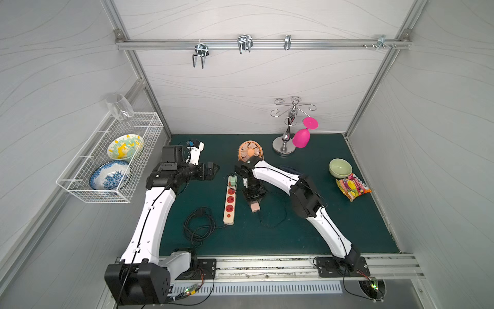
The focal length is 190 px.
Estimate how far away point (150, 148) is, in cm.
72.4
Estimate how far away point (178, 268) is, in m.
0.563
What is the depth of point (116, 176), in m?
0.649
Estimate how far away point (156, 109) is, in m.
1.080
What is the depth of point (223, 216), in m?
0.863
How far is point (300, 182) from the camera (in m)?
0.639
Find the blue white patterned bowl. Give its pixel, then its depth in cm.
(110, 175), 64.3 cm
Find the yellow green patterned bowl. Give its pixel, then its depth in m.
(126, 147), 0.724 m
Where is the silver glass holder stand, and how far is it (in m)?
(283, 146), 1.162 m
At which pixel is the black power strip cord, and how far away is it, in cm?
(205, 225), 84.0 cm
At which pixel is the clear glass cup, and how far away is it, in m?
(116, 102), 0.648 m
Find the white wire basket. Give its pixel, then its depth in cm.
(111, 166), 64.2 cm
